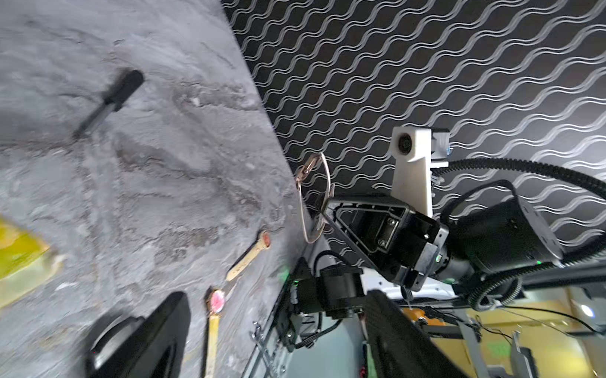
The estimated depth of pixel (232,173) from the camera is 49.7 cm.
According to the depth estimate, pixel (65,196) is 23.2 cm from the camera.
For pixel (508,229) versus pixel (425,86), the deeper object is pixel (425,86).
